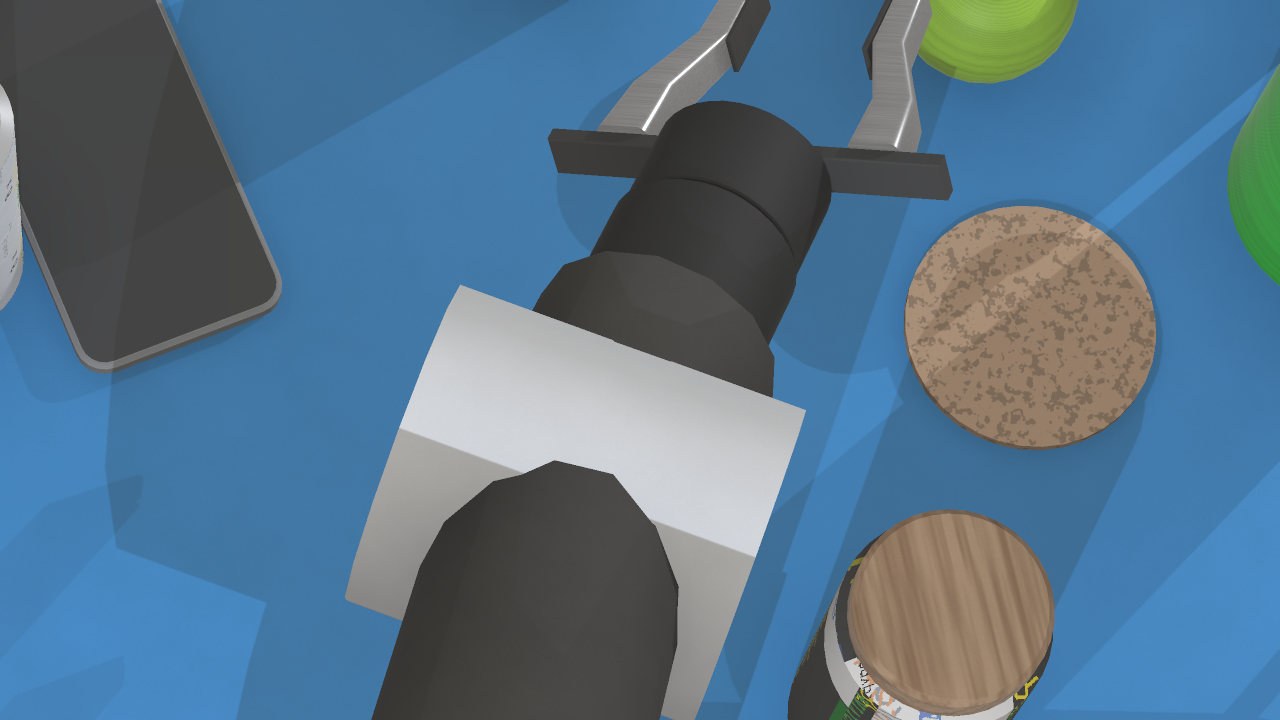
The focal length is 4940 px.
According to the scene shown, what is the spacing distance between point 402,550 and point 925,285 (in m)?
0.335

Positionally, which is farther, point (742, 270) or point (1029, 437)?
point (1029, 437)

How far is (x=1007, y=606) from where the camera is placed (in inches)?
59.72

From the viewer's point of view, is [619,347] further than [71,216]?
No

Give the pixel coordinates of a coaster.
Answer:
[1029,328]

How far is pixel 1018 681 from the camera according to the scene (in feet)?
4.956

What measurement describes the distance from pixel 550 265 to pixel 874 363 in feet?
0.380

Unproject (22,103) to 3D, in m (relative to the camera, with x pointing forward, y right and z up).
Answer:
(1.683, -0.210, 0.087)

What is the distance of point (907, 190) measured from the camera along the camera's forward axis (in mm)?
1536

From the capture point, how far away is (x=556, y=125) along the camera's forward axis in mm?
1708

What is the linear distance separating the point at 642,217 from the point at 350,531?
208 mm

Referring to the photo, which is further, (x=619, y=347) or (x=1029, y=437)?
(x=1029, y=437)

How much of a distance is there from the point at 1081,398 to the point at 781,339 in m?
0.105

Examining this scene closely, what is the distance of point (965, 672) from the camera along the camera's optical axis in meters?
1.509

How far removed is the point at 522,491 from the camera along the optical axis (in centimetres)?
140.1

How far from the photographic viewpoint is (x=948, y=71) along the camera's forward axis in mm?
1699

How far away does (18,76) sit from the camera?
66.38 inches

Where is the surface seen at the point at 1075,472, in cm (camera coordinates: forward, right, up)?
(168.7, 14.9, -3.8)
